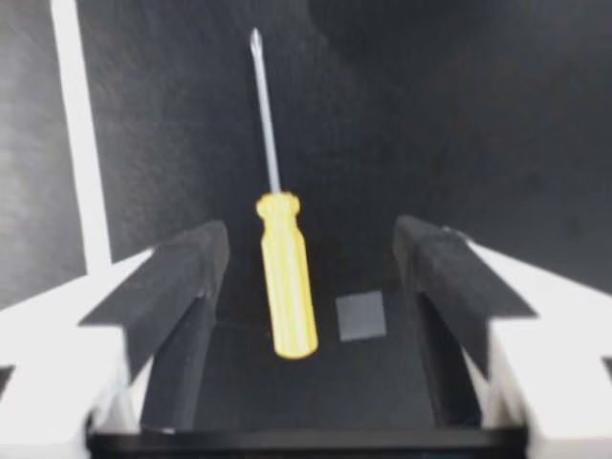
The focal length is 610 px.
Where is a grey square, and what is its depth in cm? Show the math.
Location: (361, 316)
Edges: (338, 318), (384, 313)
Size in the image = √((384 - 338)² + (318 - 313)²) = 46 px
Real size ≈ 2.1 cm
Distance = focal length × real size / size in the image = 610 × 2.1 / 46 = 27.8 cm
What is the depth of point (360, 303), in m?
0.271
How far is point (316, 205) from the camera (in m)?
0.269
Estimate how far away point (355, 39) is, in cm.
26.9
